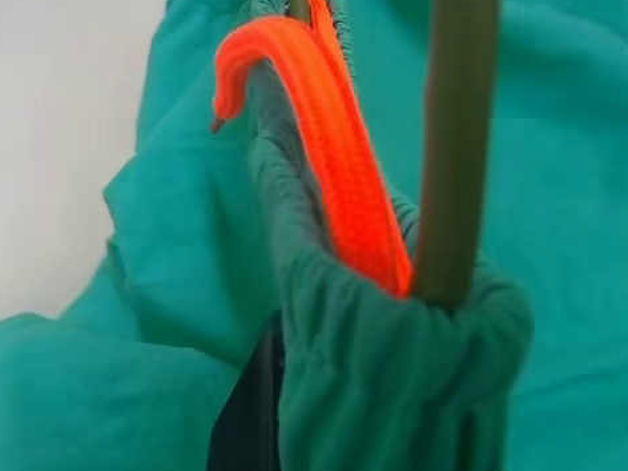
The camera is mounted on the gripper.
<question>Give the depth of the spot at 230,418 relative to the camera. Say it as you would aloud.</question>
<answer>seven centimetres</answer>
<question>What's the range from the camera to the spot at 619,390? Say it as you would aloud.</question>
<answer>fifteen centimetres</answer>
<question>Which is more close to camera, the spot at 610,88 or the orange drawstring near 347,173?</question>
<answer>the orange drawstring near 347,173</answer>
